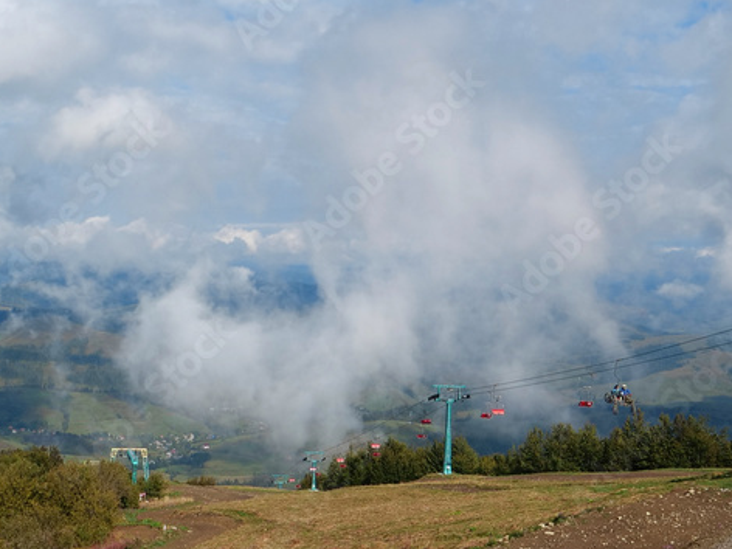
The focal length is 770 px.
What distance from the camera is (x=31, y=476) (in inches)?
2439

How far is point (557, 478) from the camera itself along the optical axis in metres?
62.5

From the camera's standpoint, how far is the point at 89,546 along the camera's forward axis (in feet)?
188

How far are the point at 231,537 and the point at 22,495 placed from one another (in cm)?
1775

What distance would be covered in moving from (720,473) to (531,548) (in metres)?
19.8

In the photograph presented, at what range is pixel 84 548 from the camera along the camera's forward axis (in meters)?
56.5

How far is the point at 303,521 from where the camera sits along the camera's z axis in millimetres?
54402

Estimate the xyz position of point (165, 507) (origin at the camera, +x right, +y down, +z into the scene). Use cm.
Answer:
(-2103, 2402, 7886)

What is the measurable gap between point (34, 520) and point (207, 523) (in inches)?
620

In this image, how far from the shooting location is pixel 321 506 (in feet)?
208

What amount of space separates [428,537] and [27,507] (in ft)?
116

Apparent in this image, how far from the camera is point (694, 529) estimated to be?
30.1 meters

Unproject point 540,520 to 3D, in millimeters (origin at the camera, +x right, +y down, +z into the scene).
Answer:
(7001, 10515, 36423)

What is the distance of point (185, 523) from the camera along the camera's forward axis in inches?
2659

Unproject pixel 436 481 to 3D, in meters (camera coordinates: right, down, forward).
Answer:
(5.37, 18.21, 72.54)

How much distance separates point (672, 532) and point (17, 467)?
51.0m

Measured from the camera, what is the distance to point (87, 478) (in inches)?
2475
